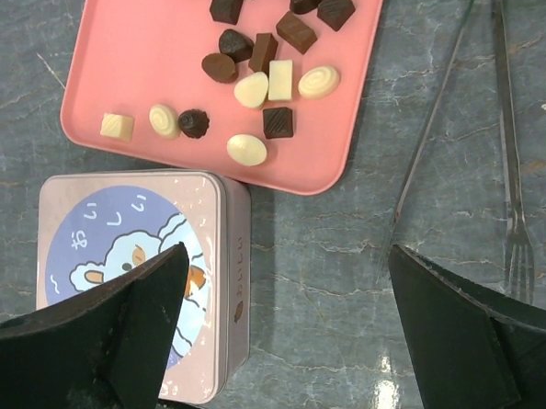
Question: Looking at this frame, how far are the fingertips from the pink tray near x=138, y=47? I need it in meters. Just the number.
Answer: 0.331

